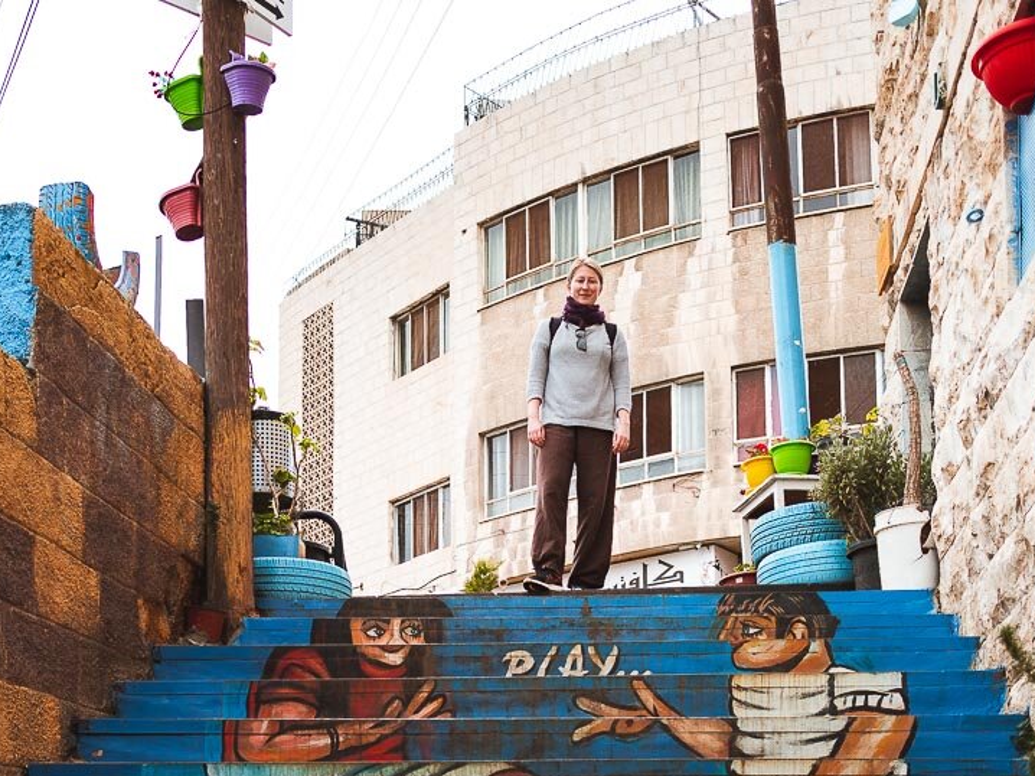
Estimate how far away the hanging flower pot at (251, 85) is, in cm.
788.3
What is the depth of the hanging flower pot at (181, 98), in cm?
824.2
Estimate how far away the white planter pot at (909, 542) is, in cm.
756.2
